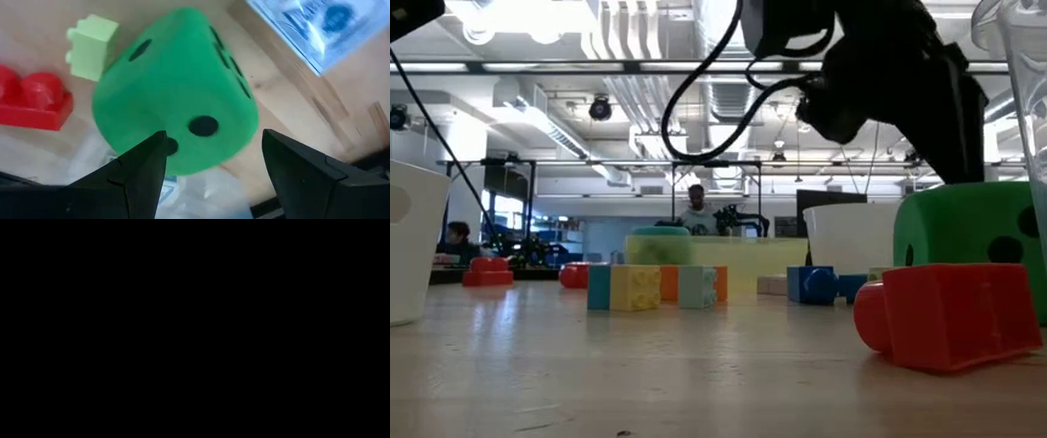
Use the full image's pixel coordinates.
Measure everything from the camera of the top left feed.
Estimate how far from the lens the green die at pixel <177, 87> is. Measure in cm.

10

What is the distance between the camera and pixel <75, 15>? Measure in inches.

6

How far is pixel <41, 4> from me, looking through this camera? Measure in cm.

14

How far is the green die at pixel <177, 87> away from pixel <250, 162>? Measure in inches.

8

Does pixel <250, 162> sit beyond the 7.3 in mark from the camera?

yep

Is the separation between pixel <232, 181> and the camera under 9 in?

nope

